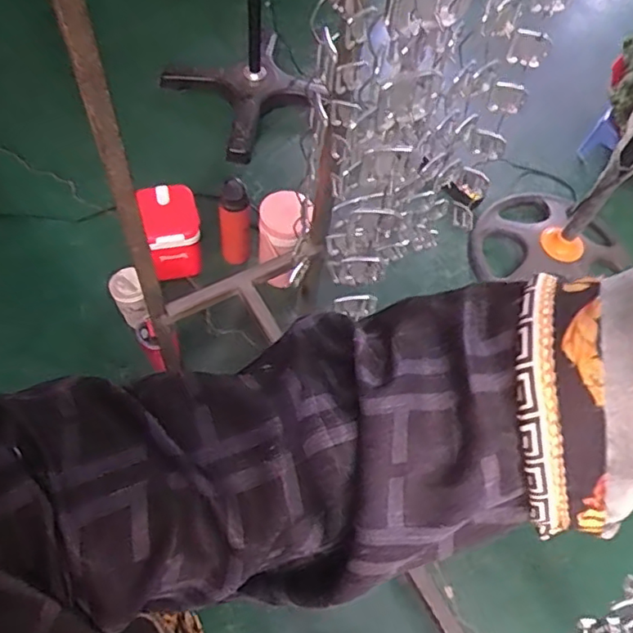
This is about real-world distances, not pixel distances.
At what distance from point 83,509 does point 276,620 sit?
1.19 meters

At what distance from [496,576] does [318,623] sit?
16.79 inches

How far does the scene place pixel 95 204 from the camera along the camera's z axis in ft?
5.57

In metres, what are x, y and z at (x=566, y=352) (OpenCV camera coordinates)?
(0.078, 0.011, 0.182)

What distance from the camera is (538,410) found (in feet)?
0.60

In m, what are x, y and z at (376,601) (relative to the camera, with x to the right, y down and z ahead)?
(0.131, 0.619, 1.263)

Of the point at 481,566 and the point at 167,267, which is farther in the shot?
the point at 167,267

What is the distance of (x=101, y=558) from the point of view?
0.19 metres

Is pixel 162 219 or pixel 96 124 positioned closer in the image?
pixel 96 124

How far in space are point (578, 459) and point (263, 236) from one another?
1.42 meters

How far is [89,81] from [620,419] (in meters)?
0.64

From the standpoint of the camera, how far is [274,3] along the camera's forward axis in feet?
7.44

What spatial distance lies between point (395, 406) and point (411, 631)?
1.24 metres

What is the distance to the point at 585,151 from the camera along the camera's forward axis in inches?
85.45

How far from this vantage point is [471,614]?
52.36 inches

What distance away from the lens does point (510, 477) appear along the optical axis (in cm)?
19.3

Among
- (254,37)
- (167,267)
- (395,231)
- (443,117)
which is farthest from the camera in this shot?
(254,37)

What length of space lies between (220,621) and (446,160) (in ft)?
3.58

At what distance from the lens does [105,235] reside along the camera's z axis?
1.64m

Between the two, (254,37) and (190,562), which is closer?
(190,562)

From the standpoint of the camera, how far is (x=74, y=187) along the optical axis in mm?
1832

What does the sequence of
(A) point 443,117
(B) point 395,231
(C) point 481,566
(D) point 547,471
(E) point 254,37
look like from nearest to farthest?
(D) point 547,471 < (A) point 443,117 < (B) point 395,231 < (C) point 481,566 < (E) point 254,37

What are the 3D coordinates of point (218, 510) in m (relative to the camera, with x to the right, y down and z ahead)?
(-0.032, 0.063, 0.188)
